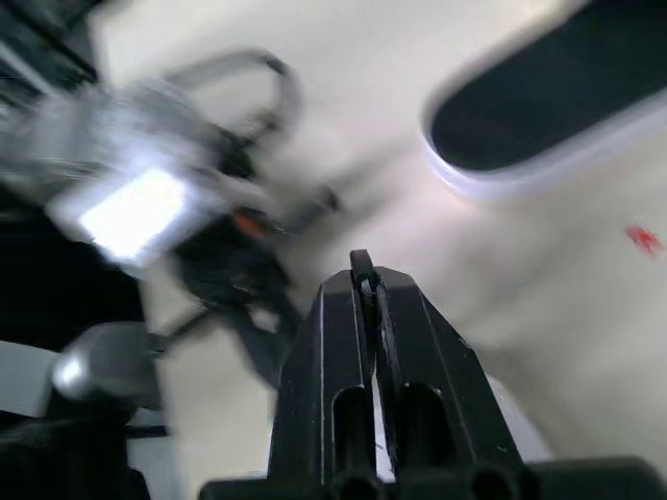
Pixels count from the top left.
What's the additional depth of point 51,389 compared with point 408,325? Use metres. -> 0.329 m
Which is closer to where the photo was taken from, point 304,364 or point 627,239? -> point 304,364
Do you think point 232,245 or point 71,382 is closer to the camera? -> point 232,245
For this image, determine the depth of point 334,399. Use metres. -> 0.061 m
